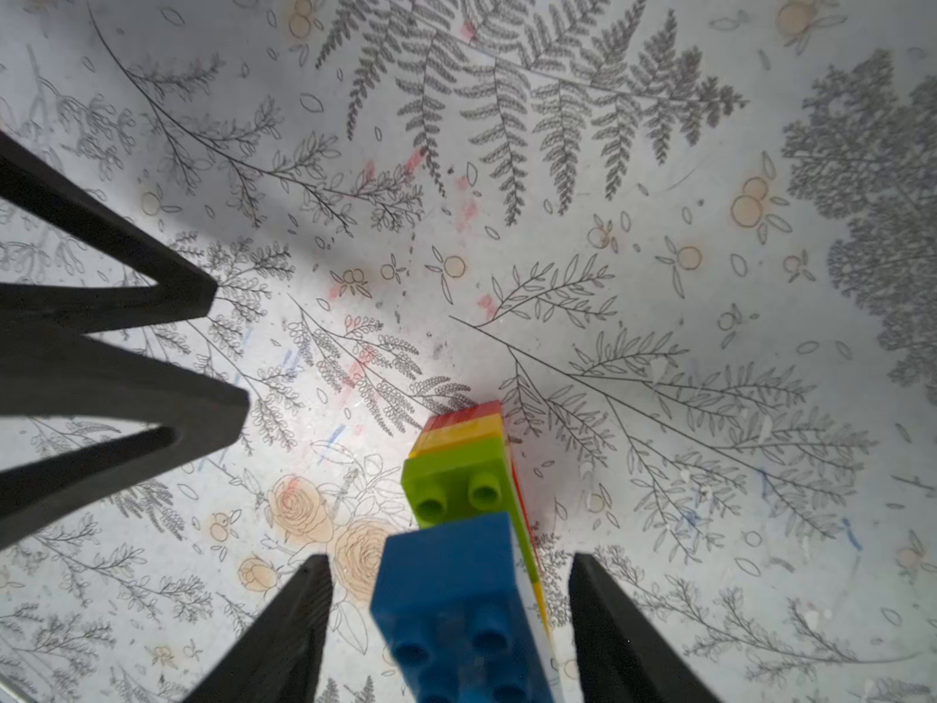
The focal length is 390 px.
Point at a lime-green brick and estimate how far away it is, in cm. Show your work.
Location: (457, 481)
Opposite edges: (410, 505), (512, 479)
Size in pixels = √((512 - 410)² + (505 - 479)²) = 105 px
Physical size ≈ 3.0 cm
Distance = focal length · physical size / size in pixels = 390 · 3.0 / 105 = 11.1 cm
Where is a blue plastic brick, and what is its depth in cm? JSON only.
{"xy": [457, 613], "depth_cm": 8.0}
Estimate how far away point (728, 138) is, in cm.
14.1
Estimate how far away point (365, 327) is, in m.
0.165
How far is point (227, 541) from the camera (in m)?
0.185
